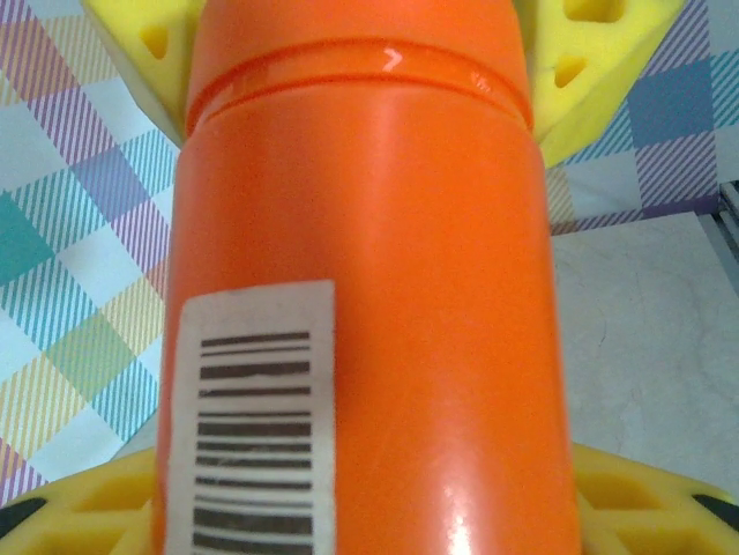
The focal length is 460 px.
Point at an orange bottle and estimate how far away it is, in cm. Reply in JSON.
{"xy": [360, 168], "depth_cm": 5.3}
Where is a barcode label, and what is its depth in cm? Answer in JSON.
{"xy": [249, 485], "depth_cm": 4.9}
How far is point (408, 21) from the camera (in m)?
0.058
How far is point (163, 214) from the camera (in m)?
0.731
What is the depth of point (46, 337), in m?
0.552
